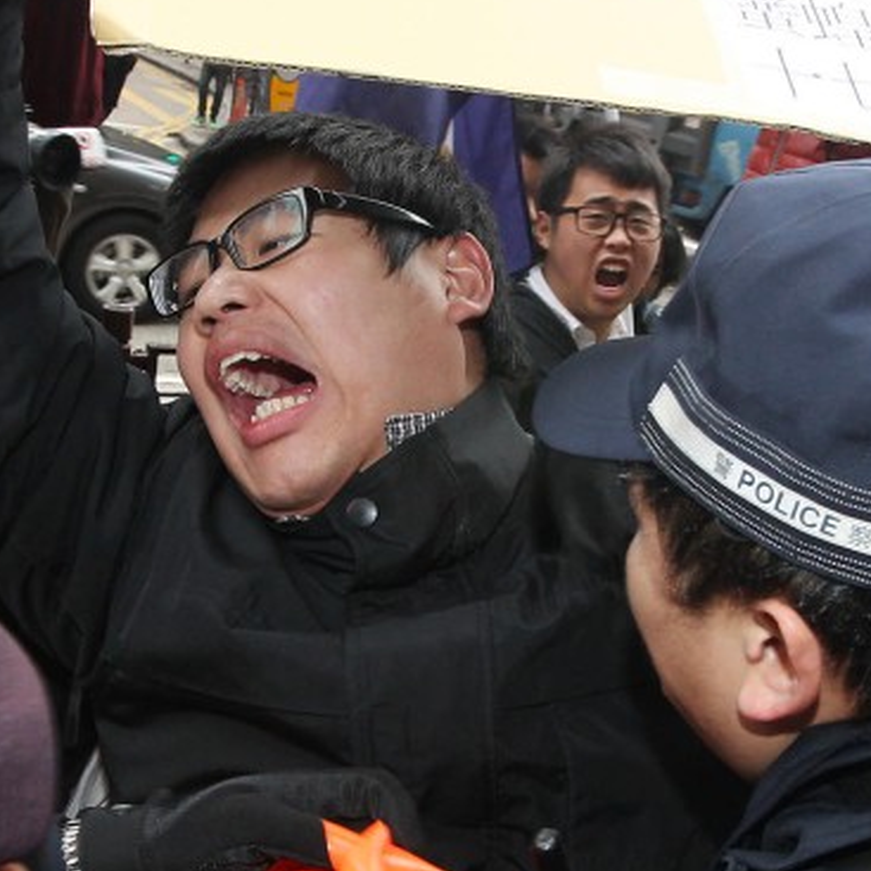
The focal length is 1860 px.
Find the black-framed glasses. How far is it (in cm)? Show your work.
Pixel: (264, 238)
Edges: (150, 283), (409, 210)
Size in pixels = √((409 - 150)² + (283 - 210)²) = 269 px
True size ≈ 15.7 cm
Distance = focal length × true size / size in pixels = 1860 × 15.7 / 269 = 108.6 cm
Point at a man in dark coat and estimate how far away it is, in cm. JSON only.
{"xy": [276, 447], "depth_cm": 103.7}
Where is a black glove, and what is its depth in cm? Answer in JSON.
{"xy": [224, 838], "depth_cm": 81.7}
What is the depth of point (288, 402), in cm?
105.3
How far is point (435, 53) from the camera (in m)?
0.73
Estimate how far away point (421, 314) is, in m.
1.09
